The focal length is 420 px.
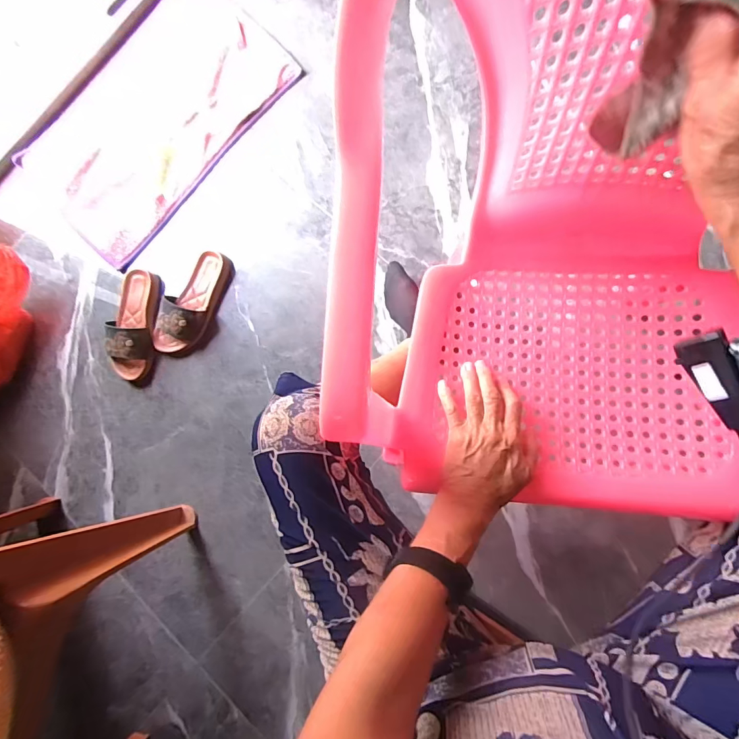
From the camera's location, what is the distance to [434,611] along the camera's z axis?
0.31m

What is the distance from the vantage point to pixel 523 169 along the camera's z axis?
1.363 feet

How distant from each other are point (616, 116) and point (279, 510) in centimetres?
45.5

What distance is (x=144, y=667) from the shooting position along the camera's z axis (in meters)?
0.82

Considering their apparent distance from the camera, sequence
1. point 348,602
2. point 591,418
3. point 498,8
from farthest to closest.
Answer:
point 591,418 > point 348,602 > point 498,8

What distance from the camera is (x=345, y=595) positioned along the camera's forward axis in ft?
1.33

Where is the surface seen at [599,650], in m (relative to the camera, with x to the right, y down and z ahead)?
(0.239, 0.291, 0.416)

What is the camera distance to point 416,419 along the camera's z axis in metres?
0.45

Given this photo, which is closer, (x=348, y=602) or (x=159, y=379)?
(x=348, y=602)

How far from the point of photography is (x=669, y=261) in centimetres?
45.3

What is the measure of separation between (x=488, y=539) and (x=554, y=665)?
397 mm

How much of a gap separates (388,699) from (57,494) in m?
0.90

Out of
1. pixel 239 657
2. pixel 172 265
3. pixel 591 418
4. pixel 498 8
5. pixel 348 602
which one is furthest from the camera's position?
pixel 172 265

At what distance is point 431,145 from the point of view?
0.85 meters

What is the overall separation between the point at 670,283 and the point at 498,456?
274mm

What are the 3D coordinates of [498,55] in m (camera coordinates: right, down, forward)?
(0.091, -0.220, 0.300)

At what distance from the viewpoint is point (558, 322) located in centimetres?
47.7

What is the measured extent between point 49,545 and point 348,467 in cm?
47.5

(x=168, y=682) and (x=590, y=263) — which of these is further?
(x=168, y=682)

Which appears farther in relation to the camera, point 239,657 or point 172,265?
point 172,265

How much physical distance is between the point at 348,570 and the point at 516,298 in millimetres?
350

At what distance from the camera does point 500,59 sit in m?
0.30

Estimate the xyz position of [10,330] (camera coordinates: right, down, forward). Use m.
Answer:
(-0.736, -0.078, 0.888)
